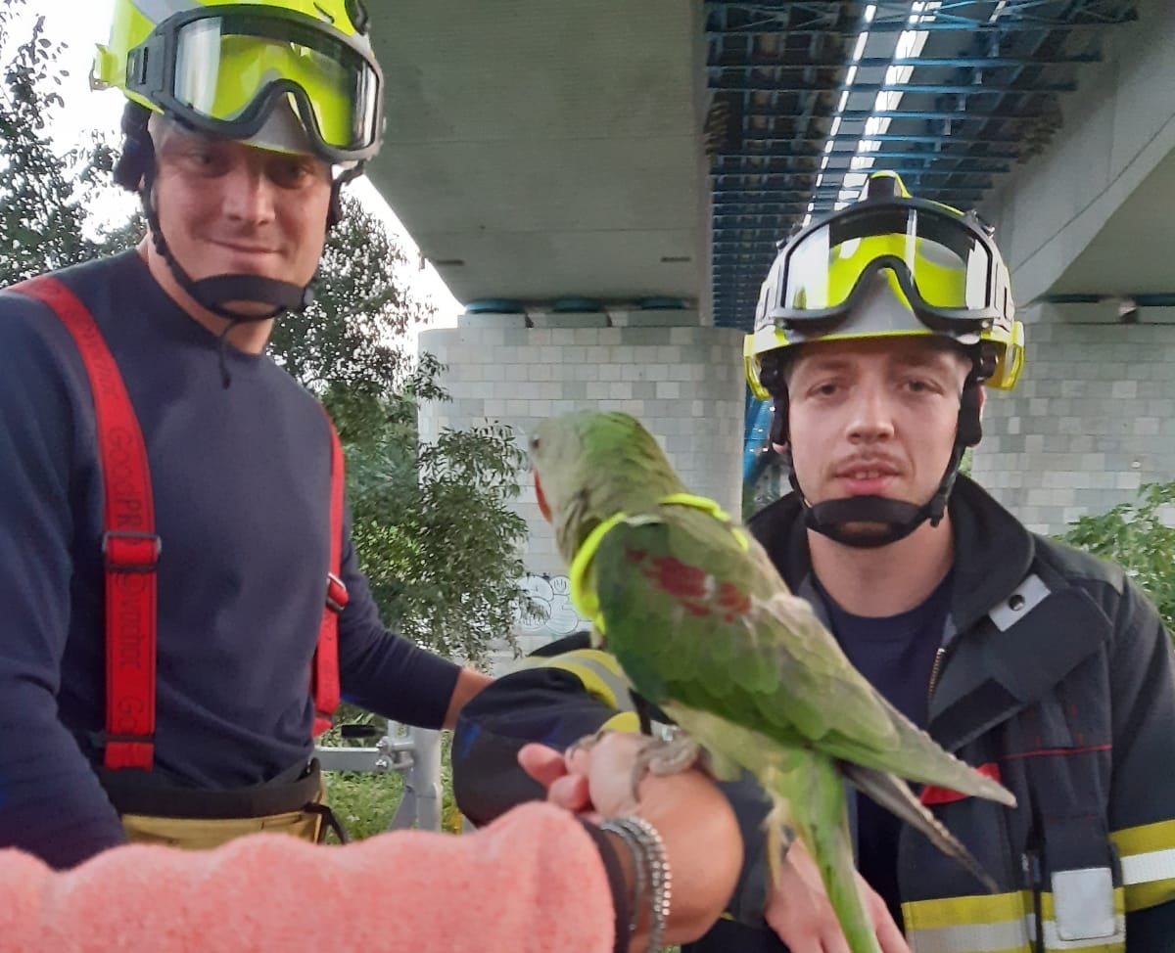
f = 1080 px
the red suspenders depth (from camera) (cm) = 87.4
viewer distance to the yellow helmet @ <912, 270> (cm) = 98.6
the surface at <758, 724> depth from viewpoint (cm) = 69.6
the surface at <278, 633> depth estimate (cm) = 97.7
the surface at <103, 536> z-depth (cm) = 86.9
